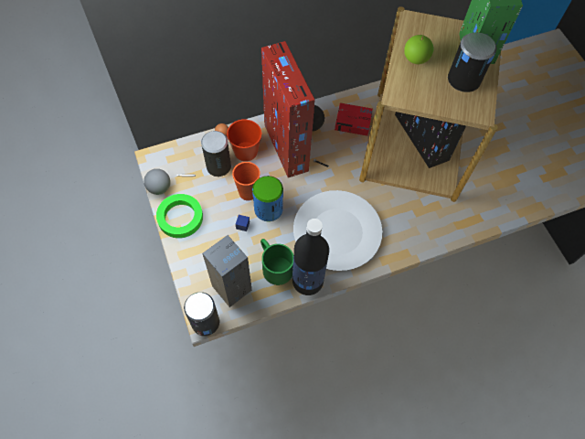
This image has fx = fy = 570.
Along the viewing direction, how far away is the bottle at (310,260)? 1.19 m.
How far from the camera would you say the cup at (244,138) is? 1.55 m.
Less than 4 m between the lens and the point at (244,79)? (Y/N) Y.
How far would I have to move to get from the box at (287,108) to the bottle at (310,260) in a straight line? 0.34 m.
